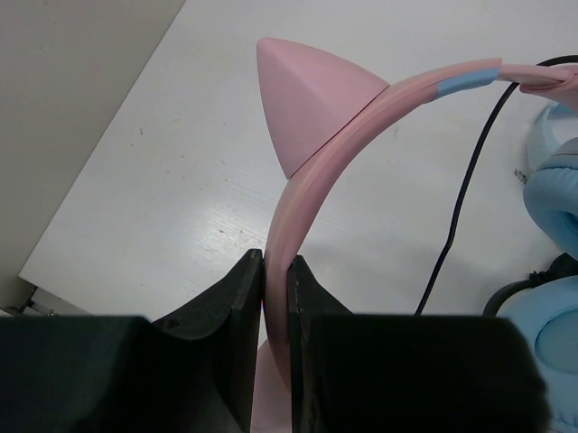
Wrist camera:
What's the camera's distance to the spot at pixel (x=365, y=153)?
Options: 18.5 in | 8.9 in
Answer:
18.5 in
Estimate the camera's range to the spot at pixel (x=335, y=283).
Options: 8.7 in | 17.0 in | 12.1 in
Answer:
17.0 in
Which one is more in the foreground, the spot at pixel (x=191, y=126) or the spot at pixel (x=545, y=166)?
Options: the spot at pixel (x=545, y=166) | the spot at pixel (x=191, y=126)
Answer:
the spot at pixel (x=545, y=166)
Would the spot at pixel (x=137, y=50) be farther from the viewpoint than the spot at pixel (x=560, y=378)?
Options: Yes | No
Answer:
Yes
